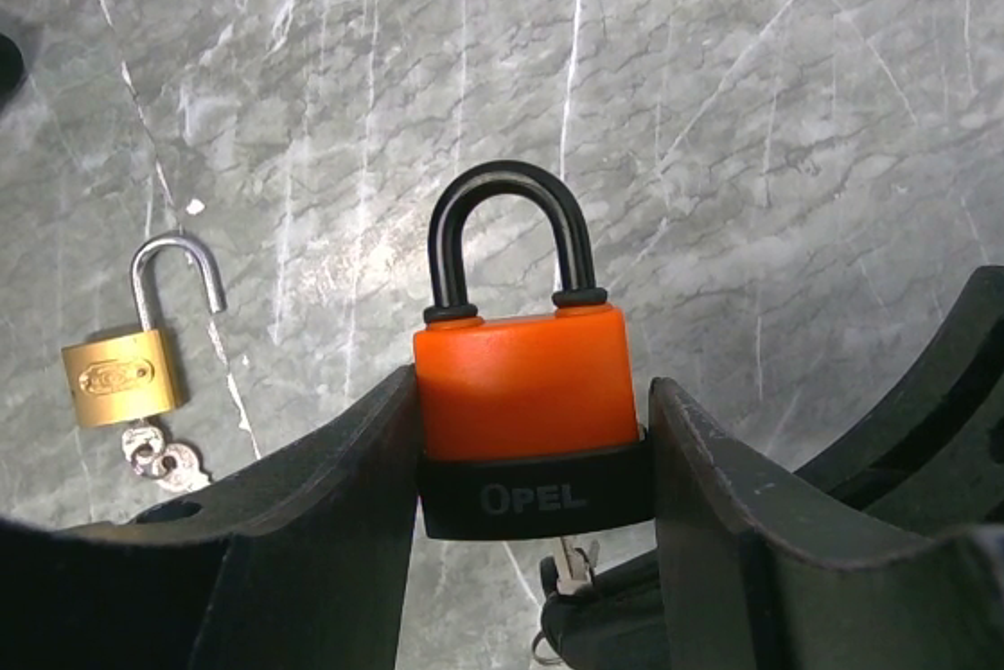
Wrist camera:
Q: Suppose two grippers wait at opposite side edges of the image. Which one, right or left, has the longer reach to the brass lock at (121,378)?
A: right
Q: Is it true or false that the small lock at (536,453) lies on the side of the brass lock at (121,378) opposite the right?
A: false
Q: Would it be incorrect to say the brass lock at (121,378) sits farther from the lens than the small lock at (536,453)?
A: no
